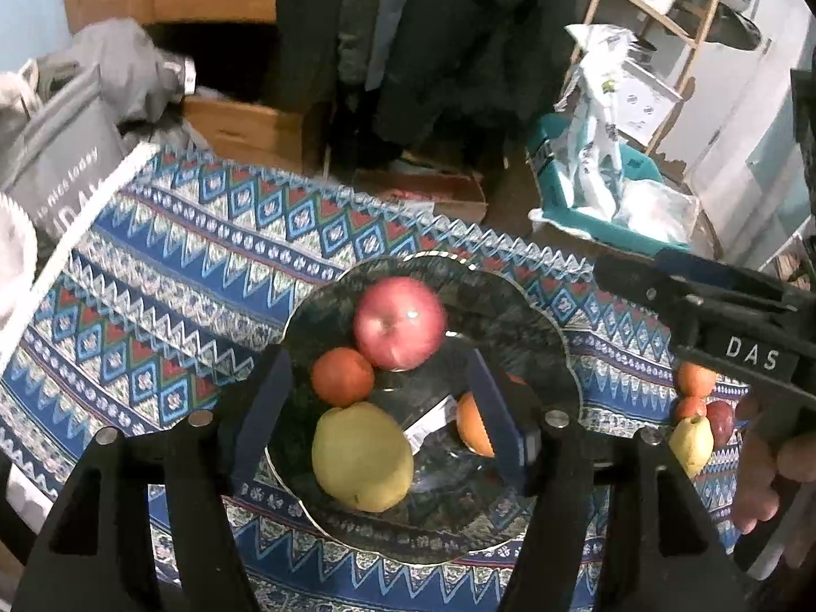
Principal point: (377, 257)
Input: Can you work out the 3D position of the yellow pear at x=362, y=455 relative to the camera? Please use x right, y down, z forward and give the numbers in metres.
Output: (-0.009, 0.121, 0.189)
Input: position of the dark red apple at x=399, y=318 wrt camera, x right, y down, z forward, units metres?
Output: (0.016, 0.040, 0.237)
